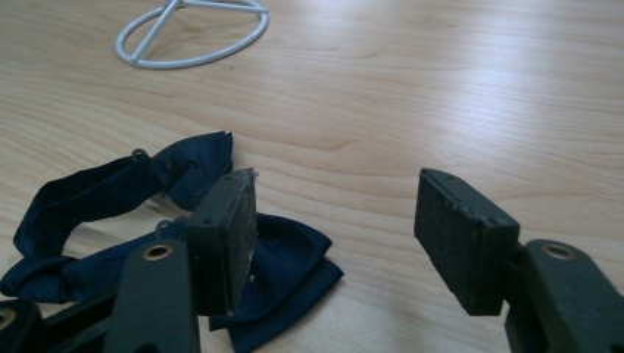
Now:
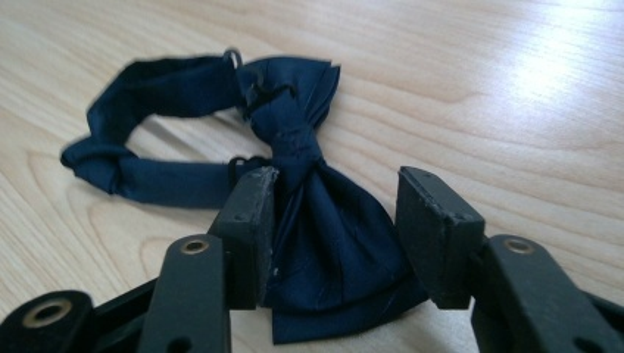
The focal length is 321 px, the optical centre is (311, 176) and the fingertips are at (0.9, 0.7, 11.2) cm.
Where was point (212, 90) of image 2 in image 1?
[137, 184]
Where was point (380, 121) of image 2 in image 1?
[276, 171]
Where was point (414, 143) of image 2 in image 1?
[301, 185]
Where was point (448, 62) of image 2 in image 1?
[331, 119]
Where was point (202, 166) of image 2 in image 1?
[139, 240]
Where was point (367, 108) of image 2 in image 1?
[266, 162]
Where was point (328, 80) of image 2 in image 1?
[225, 146]
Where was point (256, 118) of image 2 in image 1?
[174, 193]
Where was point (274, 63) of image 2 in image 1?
[179, 147]
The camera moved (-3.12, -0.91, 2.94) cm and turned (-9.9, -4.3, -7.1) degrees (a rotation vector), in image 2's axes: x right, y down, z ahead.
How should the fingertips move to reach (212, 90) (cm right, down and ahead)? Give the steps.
In image 1: (137, 184)
Lens distortion: small
Without the rotation = (137, 184) rotated by (9.9, 4.3, 7.1) degrees = (168, 109)
Parallax in x = 168 - 212 = -44 px
Pixels from centre = 168 - 311 = -143 px
Depth = (focal length × move right - pixels from centre × move ahead) / parallax = (321 × (-3.12) - (-143) × 2.94) / (-44) = (-1001.52 - (-420.42)) / (-44) = -581.1 / (-44) = 13.2 cm
Right of the camera = (x - centre x) × depth / focal length = (212 - 311) × 13.2 / 321 = -4.1 cm
Down from the camera = (y - centre y) × depth / focal length = (90 - 176) × 13.2 / 321 = -3.5 cm
Offset = (right, down, depth) - fingertips = (-4.1, -3.5, 13.2) - (0.9, 0.7, 11.2) = (-5.0, -4.2, 2.0) cm
Between the fingers? no
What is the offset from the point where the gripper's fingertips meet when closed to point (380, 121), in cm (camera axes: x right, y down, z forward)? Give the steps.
In image 1: (276, 171)
Lens distortion: small
Without the rotation = (276, 171) rotated by (9.9, 4.3, 7.1) degrees = (304, 112)
Parallax in x = 304 - 380 = -76 px
Pixels from centre = 304 - 311 = -7 px
Depth = (focal length × move right - pixels from centre × move ahead) / parallax = (321 × (-3.12) - (-7) × 2.94) / (-76) = (-1001.52 - (-20.58)) / (-76) = -980.94 / (-76) = 12.9 cm
Right of the camera = (x - centre x) × depth / focal length = (380 - 311) × 12.9 / 321 = 2.8 cm
Down from the camera = (y - centre y) × depth / focal length = (121 - 176) × 12.9 / 321 = -2.2 cm
Offset = (right, down, depth) - fingertips = (2.8, -2.2, 12.9) - (0.9, 0.7, 11.2) = (1.9, -2.9, 1.7) cm
Between the fingers? no
